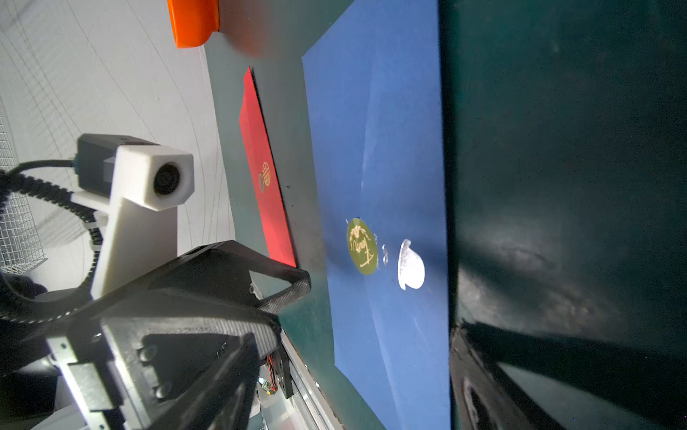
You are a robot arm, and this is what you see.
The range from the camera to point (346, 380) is 18.3cm.
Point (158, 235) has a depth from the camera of 15.2cm.
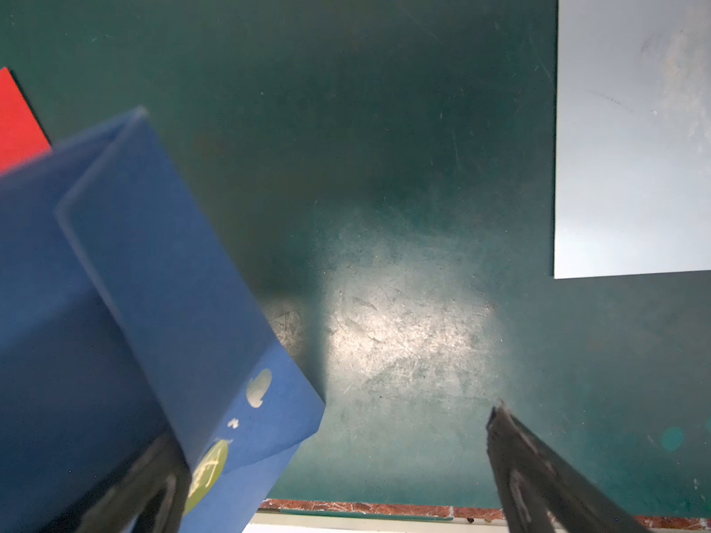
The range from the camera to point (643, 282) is 19.2cm.
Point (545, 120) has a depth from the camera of 17.8cm.
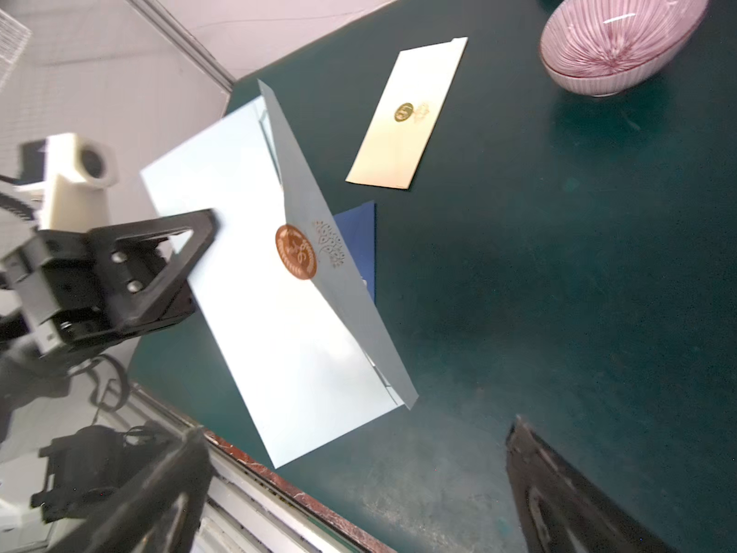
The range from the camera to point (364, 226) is 40.5cm.
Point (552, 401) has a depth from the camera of 25.9cm.
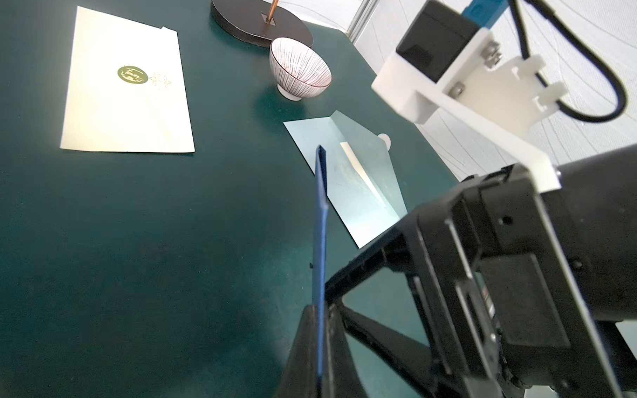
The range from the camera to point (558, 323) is 6.5cm.
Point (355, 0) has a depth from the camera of 64.7cm.
